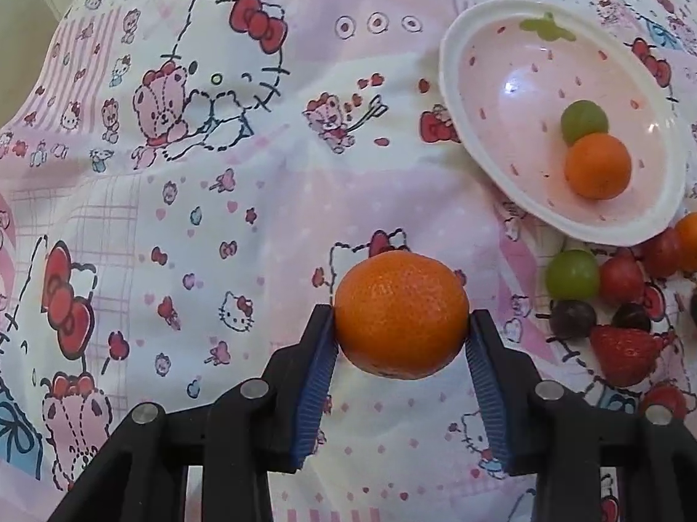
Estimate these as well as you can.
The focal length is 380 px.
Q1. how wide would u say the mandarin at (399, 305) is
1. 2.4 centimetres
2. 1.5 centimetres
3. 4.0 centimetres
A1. 3.

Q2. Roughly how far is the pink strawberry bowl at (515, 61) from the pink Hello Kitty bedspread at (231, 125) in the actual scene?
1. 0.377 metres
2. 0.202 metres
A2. 2.

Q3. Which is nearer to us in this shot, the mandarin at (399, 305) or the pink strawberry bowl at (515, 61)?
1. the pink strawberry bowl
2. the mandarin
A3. 2.

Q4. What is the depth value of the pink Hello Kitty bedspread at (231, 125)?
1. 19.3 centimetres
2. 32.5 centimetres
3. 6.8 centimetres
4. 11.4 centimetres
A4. 1.

